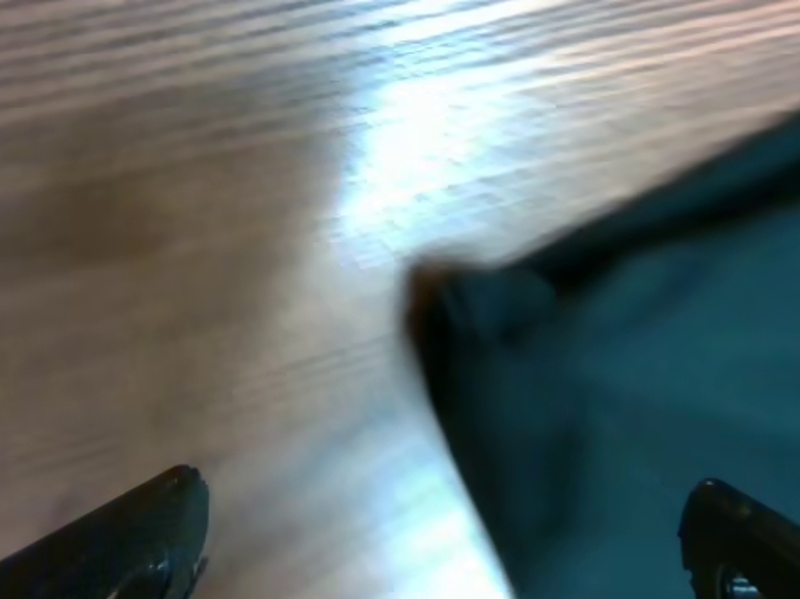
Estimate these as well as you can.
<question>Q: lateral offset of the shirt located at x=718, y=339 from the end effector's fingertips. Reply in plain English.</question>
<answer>The lateral move that lines the hand up with the shirt located at x=718, y=339 is 87 mm to the right.</answer>
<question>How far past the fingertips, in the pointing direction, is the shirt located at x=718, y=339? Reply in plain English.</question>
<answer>In the pointing direction, the distance still to close between the jaws and the shirt located at x=718, y=339 is 83 mm.</answer>
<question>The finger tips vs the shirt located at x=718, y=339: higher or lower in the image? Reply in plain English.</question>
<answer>The finger tips are lower in the image.</answer>
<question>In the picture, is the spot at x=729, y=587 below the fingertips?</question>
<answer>Yes.</answer>
